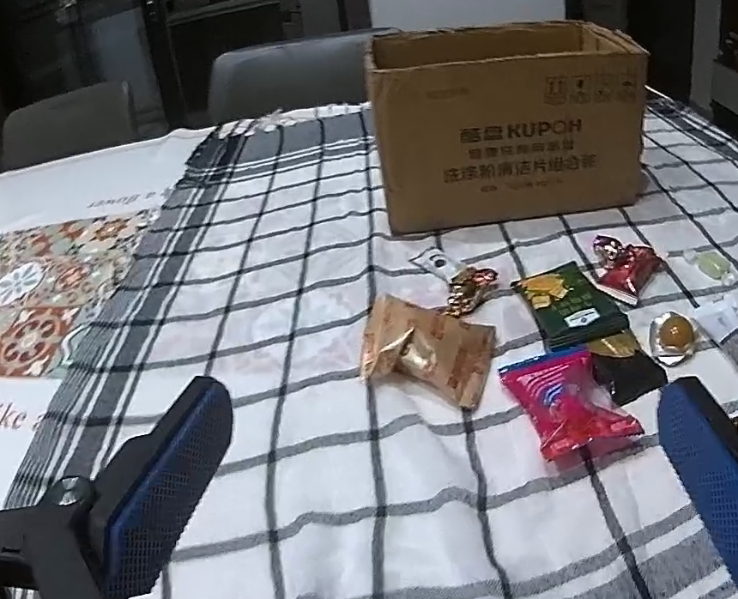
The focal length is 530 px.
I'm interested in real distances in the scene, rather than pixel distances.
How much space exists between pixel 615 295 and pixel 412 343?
6.18 inches

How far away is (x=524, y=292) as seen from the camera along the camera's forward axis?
1.176 feet

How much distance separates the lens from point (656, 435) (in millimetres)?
257

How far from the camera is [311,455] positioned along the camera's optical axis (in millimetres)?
295

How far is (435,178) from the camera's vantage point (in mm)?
429

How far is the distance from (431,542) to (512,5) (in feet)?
5.06

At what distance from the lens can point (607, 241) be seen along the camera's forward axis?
1.227 feet

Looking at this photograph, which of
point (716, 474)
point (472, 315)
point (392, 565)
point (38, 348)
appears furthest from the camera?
point (38, 348)

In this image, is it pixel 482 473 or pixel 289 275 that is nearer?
pixel 482 473

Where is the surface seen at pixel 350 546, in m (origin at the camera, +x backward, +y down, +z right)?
(-0.244, 0.123, -0.012)

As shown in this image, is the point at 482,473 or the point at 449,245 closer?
the point at 482,473

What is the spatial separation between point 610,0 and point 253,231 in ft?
11.62

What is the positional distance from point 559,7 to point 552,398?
150.2cm

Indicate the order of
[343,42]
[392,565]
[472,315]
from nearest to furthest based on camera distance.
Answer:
[392,565] < [472,315] < [343,42]

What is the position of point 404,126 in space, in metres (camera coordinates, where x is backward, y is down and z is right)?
(-0.398, -0.135, 0.026)

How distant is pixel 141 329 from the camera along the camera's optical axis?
415 mm

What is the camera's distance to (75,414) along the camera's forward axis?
13.44 inches

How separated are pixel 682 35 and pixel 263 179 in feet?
9.47

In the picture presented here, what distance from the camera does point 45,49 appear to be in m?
1.55

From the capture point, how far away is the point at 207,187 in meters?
0.63

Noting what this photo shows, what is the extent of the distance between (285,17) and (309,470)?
5.684 feet

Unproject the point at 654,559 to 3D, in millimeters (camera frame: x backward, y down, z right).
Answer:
(-201, 128, 127)

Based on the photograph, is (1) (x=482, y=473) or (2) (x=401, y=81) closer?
(1) (x=482, y=473)
